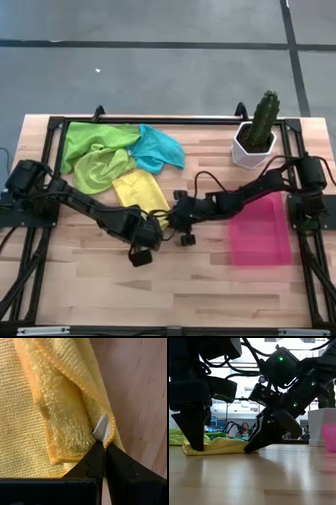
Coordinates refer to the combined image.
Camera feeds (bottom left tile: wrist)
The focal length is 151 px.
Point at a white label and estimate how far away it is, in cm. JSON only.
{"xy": [101, 427], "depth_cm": 9.5}
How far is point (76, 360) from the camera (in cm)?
8.9
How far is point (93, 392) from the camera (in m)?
0.093
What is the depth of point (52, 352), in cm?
8.8
